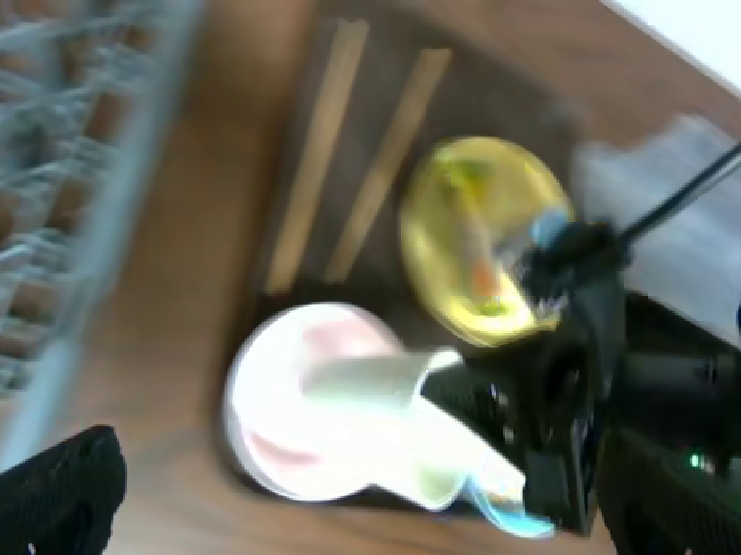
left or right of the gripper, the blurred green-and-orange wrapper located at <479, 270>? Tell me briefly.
Confirmed: right.

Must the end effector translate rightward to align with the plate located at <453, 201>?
yes

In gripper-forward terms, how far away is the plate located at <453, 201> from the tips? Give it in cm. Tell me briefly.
Something like 34.3 centimeters.

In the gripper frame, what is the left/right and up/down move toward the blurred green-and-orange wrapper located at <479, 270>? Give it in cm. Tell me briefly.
Move the gripper 10.6 centimeters right and 11.1 centimeters down.

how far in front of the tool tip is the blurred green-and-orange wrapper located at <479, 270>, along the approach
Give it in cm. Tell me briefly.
About 32.0 centimeters along the axis.

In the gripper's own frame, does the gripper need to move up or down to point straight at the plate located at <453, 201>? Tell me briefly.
Shift down.

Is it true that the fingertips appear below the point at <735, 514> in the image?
No.

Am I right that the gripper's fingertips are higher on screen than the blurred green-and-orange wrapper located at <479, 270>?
No.

